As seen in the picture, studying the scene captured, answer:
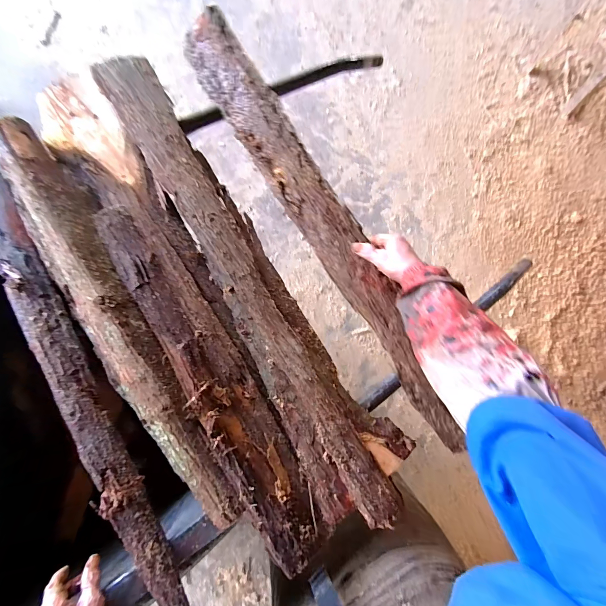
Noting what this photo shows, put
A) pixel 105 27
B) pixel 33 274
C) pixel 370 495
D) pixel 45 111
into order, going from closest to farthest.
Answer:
1. pixel 370 495
2. pixel 33 274
3. pixel 45 111
4. pixel 105 27

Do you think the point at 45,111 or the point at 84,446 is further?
the point at 45,111

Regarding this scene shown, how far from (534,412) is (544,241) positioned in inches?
57.70

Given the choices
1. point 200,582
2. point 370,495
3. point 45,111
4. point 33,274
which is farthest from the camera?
point 200,582

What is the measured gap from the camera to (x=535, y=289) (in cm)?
132.6

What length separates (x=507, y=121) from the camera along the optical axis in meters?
1.447

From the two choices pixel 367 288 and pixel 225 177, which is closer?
pixel 367 288

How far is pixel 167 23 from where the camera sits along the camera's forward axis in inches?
59.85

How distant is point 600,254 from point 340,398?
1581mm

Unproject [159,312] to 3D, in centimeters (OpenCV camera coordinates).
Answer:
(-24.3, 1.6, 52.8)

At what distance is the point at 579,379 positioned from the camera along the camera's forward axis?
1274 millimetres

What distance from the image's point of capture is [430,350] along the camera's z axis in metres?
0.395

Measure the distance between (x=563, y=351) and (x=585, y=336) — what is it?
0.140 metres

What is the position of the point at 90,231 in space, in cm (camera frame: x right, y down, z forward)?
(-37.0, -12.6, 54.1)

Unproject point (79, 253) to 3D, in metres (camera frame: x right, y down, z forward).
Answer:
(-0.375, -0.084, 0.523)

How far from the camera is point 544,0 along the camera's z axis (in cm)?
158.9

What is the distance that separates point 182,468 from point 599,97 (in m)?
2.338

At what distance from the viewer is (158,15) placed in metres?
1.530

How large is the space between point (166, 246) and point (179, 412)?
0.291 m

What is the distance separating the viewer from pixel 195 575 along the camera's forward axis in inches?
48.00

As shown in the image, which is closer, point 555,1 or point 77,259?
point 77,259

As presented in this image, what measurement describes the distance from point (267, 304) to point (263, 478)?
287 millimetres

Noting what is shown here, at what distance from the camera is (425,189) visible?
1.400m
